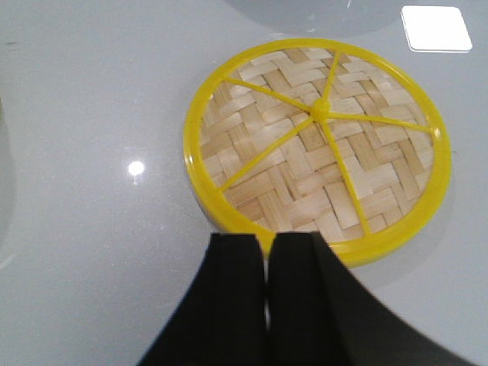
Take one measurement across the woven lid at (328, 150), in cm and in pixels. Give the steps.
True size ~ 21.3 cm
Edges: (185, 127), (449, 170)
Size in pixels = sqrt((449 - 185)**2 + (170 - 127)**2) = 267 px
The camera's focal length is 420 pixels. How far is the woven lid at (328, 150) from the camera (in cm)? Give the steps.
Depth = focal length * true size / size in pixels = 420 * 21.3 / 267 = 33.5 cm
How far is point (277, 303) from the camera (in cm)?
11.4
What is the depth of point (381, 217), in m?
0.307
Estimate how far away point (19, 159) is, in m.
0.349
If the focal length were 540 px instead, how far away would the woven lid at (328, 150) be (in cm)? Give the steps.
Depth = focal length * true size / size in pixels = 540 * 21.3 / 267 = 43.1 cm
